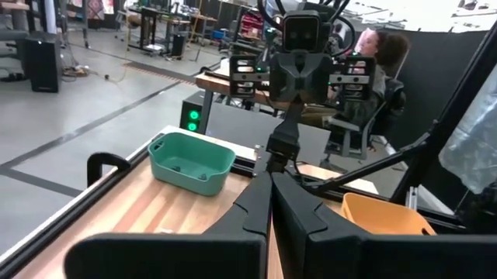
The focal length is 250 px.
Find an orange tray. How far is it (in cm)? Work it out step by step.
Position in the image: (386, 217)
Endpoints: (341, 208), (434, 231)
Size in the image = sqrt((434 - 341)**2 + (231 - 208)**2) = 96 px
Physical size ~ 22.4 cm
Depth = focal length * physical size / size in the image = 250 * 22.4 / 96 = 58.3 cm
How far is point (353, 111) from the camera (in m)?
1.940
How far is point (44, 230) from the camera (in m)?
0.418
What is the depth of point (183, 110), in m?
2.297
